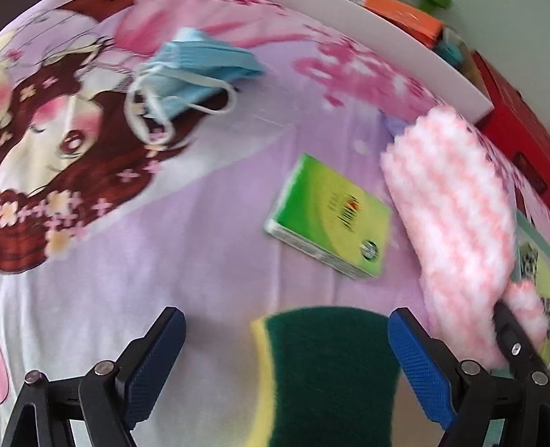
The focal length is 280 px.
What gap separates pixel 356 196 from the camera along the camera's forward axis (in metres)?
0.15

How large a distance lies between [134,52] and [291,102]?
13.8cm

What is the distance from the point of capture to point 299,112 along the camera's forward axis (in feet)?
0.64

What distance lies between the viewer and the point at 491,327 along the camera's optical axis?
12.2cm

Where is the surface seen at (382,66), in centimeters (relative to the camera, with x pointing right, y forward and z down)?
(12.4, 27.3, -18.7)

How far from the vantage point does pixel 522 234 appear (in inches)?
9.02

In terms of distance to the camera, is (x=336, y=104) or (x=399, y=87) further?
(x=399, y=87)

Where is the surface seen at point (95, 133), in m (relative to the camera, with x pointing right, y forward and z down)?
(-0.113, 0.142, -0.058)

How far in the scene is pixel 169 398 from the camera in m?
0.10

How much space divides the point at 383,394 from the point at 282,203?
0.346 ft

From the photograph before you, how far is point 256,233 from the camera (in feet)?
0.49

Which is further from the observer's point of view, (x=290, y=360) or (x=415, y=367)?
(x=290, y=360)

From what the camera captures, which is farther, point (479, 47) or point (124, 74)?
point (479, 47)

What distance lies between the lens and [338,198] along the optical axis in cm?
14.6

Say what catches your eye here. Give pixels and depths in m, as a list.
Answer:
- green tissue pack (331, 214): 0.141 m
- blue face mask (196, 69): 0.147 m

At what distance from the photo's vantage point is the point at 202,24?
0.21 m

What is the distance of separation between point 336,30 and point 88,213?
1.103 ft

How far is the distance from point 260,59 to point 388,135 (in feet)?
0.42
